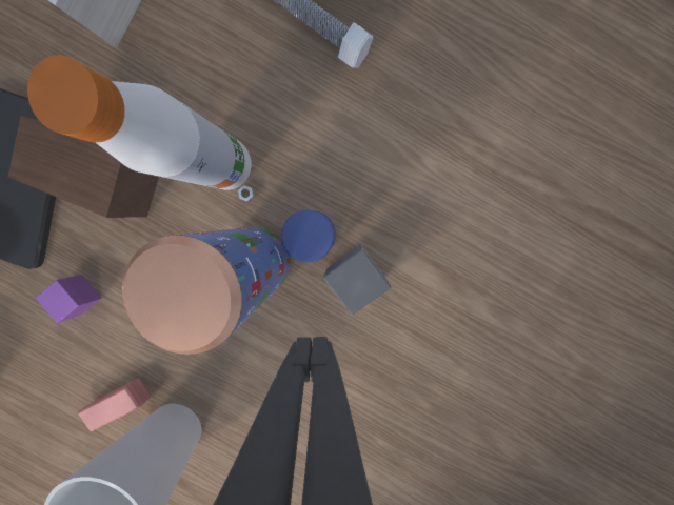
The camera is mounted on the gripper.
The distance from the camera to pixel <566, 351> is twenty-six centimetres.
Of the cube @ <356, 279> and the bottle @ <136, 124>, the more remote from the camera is the cube.
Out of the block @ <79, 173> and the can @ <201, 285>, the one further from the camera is the block.
